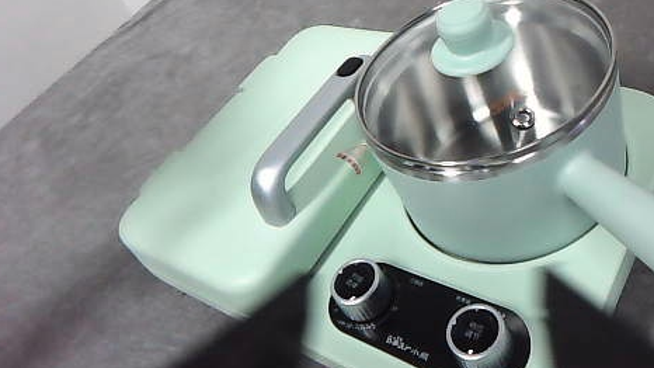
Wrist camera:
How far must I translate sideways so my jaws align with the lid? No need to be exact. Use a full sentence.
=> Taken left-right from the claw, the lid is located 4 centimetres right.
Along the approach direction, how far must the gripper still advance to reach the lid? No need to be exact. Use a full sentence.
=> Along where the gripper points, the separation between its tips and the lid is 25 centimetres.
